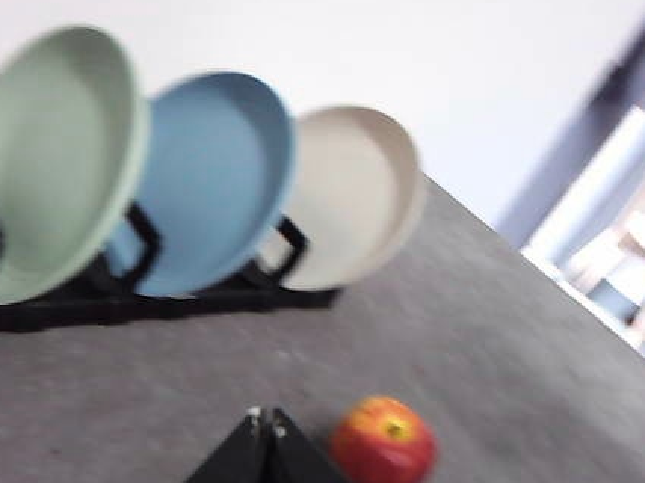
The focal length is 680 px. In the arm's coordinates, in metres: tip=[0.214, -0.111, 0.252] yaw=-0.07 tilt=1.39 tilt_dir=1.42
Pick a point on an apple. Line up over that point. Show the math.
Apple: pixel (384, 449)
Where the gripper would land: below the image
Offset right in the image ≈ 0.166 m
Offset up in the image ≈ 0.237 m
Image right, in the arm's axes = (cos(yaw), sin(yaw)) = (cos(-0.07), sin(-0.07)) = (0.998, -0.070)
Image up, in the arm's axes = (-sin(yaw), cos(yaw)) = (0.070, 0.998)
Move = offset right · image right + offset up · image up = 0.166 · (0.998, -0.070) + 0.237 · (0.070, 0.998) = (0.182, 0.225) m
Goal = tip + move = (0.214, -0.111) + (0.182, 0.225) = (0.396, 0.114) m
Length of the move = √(0.182² + 0.225²) = 0.289 m
Lined up before the move (within 0.02 m)? 0.289 ≥ 0.02, so no
